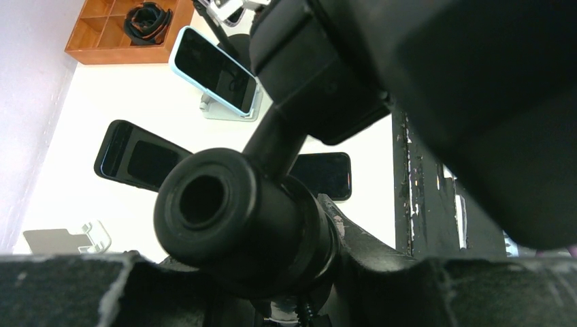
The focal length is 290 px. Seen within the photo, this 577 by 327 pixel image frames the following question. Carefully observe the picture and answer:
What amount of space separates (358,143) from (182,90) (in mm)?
363

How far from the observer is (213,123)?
0.54 meters

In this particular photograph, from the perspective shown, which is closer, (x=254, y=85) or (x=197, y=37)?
(x=197, y=37)

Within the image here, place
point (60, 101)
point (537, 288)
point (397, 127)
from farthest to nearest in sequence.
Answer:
1. point (60, 101)
2. point (397, 127)
3. point (537, 288)

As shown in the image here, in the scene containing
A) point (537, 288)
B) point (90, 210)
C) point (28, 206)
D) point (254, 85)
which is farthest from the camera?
point (28, 206)

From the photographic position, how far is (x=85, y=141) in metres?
0.60

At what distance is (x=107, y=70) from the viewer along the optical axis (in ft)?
2.14

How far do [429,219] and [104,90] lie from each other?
2.252 feet

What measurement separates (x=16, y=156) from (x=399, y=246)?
731mm

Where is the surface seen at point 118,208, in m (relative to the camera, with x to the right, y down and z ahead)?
(-0.320, 0.081, 0.535)

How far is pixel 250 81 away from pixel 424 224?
353 mm

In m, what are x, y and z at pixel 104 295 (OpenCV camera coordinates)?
(-0.021, 0.014, 0.032)

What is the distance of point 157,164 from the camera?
1.350 feet

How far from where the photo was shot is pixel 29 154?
23.64 inches

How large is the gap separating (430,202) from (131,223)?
0.50m

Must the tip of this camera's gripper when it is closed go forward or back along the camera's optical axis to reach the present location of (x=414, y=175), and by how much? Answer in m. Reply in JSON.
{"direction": "forward", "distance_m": 0.283}

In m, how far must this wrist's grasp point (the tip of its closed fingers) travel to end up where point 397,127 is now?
0.36

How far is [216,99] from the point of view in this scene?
448mm

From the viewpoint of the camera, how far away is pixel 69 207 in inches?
22.16

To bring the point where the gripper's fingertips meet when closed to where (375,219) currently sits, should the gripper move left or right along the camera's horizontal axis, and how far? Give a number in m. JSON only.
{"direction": "right", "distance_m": 0.121}

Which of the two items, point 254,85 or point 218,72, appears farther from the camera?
point 254,85

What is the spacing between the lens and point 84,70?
67.0 cm

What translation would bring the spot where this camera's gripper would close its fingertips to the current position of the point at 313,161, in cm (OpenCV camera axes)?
(3.4, -2.4, 31.5)

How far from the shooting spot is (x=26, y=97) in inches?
23.38

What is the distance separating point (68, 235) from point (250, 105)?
1.237ft

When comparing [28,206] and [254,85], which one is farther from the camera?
[28,206]

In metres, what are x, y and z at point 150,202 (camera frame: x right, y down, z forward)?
(-0.256, 0.068, 0.523)
